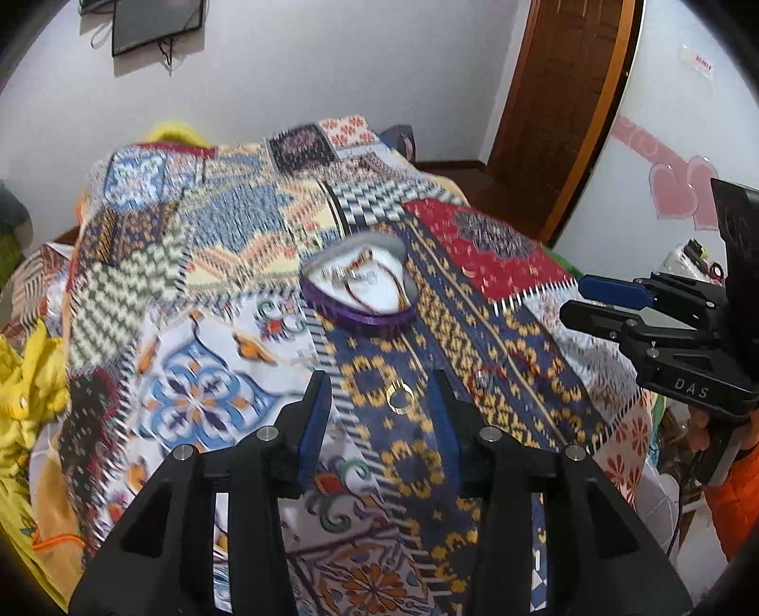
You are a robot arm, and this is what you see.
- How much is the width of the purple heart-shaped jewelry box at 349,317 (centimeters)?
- 8.7 cm.
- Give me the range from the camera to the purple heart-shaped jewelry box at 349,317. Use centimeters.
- 22.0 cm.
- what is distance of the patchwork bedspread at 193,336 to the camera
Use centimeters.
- 18.7 cm.
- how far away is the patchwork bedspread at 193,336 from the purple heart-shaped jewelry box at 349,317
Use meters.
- 0.123 m.
